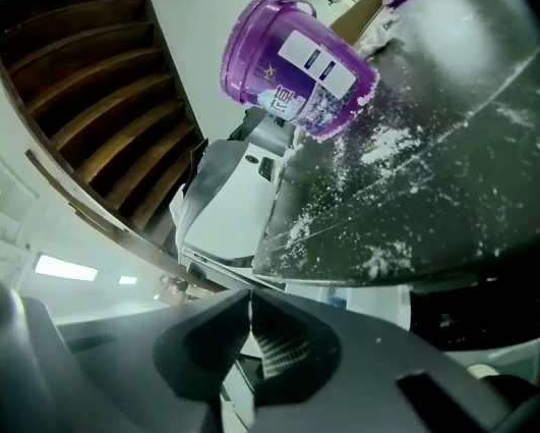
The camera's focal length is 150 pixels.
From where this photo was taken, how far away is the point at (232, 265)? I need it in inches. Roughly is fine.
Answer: 22
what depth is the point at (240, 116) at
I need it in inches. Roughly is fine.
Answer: 50
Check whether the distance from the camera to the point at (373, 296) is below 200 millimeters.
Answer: Yes.
